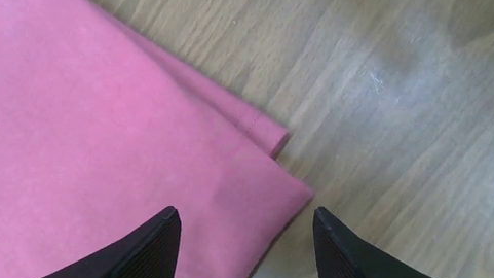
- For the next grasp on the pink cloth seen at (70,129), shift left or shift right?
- The answer is left.
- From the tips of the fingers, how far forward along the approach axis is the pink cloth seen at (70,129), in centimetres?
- 5.3 centimetres.
